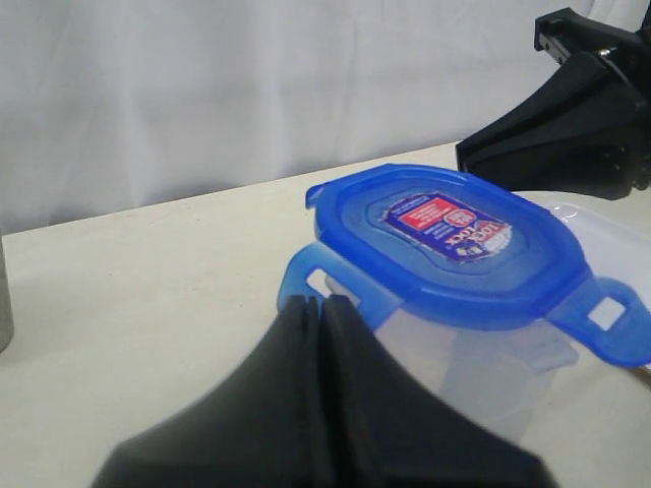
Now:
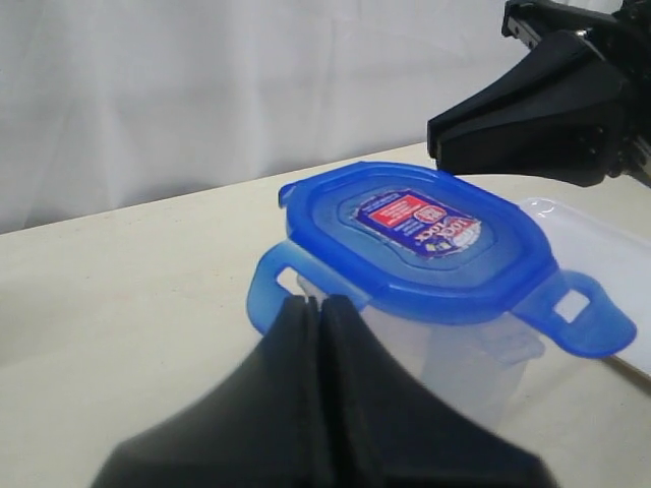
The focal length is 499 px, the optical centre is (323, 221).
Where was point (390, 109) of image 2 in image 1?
[410, 111]
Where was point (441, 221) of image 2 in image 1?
[472, 225]
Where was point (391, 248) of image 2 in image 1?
[421, 251]
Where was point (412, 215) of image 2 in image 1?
[442, 218]
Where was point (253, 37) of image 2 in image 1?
[276, 38]
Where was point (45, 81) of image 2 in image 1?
[71, 81]
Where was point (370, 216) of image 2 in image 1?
[400, 218]
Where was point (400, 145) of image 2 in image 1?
[421, 147]
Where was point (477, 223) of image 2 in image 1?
[508, 227]
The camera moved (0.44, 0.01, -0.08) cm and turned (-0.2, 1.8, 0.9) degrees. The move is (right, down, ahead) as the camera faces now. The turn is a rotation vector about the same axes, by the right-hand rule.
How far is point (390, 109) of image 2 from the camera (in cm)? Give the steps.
In image 1: (410, 111)
Lens distortion: small
Without the rotation = (410, 111) rotated by (0.2, -1.8, -0.9) degrees = (392, 108)
Disparity in x = 392 - 390 = 2 px, too small to triangulate
Estimated depth ≈ 69.8 cm
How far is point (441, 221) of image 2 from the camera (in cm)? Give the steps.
In image 1: (472, 225)
Lens distortion: small
Without the rotation = (472, 225) rotated by (0.2, -1.8, -0.9) degrees = (455, 221)
Disparity in x = 455 - 441 = 14 px
Pixels from centre = 455 - 323 = 132 px
Depth = (focal length * move right - pixels from centre * move ahead) / disparity = (499 * 0.44 - 132 * (-0.08)) / 14 = (219.56 - (-10.56)) / 14 = 230.12 / 14 = 16.4 cm
